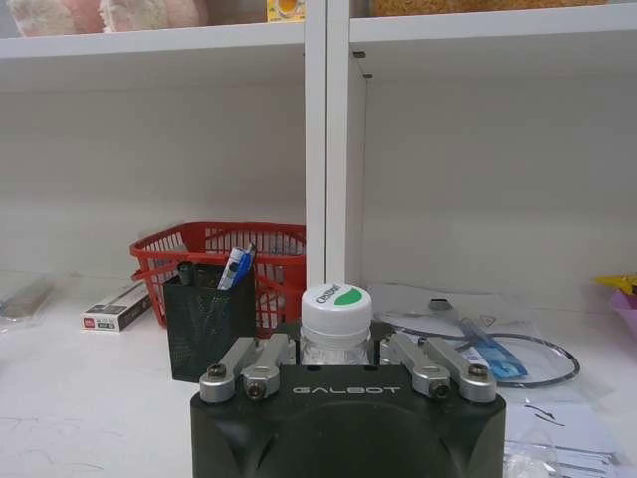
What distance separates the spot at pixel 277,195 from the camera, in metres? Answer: 0.616
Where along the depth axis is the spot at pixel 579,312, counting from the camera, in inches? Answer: 22.3
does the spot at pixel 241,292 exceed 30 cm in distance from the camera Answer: yes
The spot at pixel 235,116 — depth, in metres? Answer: 0.596
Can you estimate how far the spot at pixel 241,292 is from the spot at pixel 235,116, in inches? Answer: 12.4
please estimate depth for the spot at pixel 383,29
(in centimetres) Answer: 31.5
